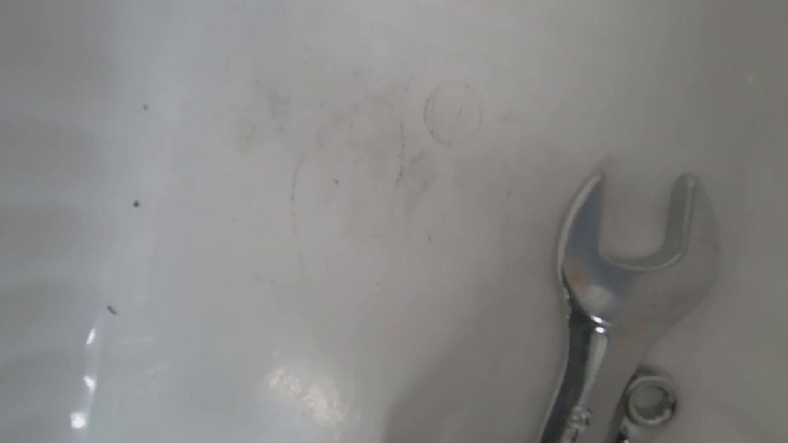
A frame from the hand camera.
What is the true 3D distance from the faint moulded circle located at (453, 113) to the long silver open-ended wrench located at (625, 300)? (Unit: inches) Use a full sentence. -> The distance separating the faint moulded circle located at (453, 113) and the long silver open-ended wrench located at (625, 300) is roughly 2.1 in.
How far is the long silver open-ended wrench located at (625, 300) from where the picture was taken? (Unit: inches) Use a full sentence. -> From the lens, the long silver open-ended wrench located at (625, 300) is about 3.8 in away.
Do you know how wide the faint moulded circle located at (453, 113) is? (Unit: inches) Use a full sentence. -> From the image, the width of the faint moulded circle located at (453, 113) is estimated at 0.5 in.
